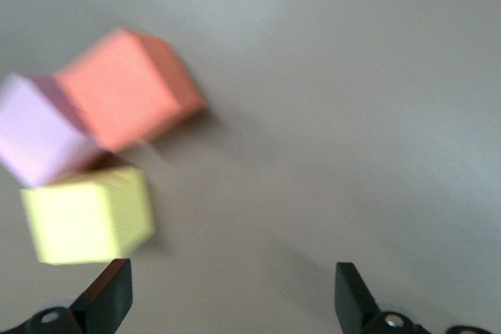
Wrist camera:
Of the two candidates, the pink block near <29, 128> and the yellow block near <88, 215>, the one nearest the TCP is the yellow block.
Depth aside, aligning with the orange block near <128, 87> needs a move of seventy-six millimetres left and ninety-seven millimetres up.
